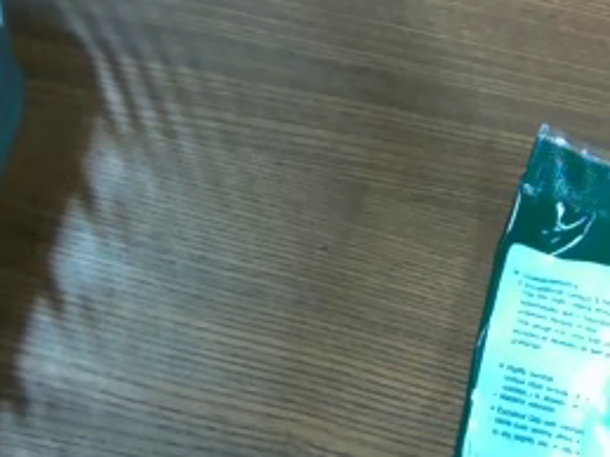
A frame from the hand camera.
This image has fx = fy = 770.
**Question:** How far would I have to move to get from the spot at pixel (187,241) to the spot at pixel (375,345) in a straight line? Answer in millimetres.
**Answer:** 78 millimetres

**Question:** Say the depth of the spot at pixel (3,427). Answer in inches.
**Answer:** 11.1 inches

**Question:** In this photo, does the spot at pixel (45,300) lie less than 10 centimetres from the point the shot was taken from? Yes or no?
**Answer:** no

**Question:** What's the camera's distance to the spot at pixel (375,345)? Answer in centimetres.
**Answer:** 27.9 centimetres

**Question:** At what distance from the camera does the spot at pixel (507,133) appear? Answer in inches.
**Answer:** 11.5 inches

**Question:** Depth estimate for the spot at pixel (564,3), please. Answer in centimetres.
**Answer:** 30.2 centimetres

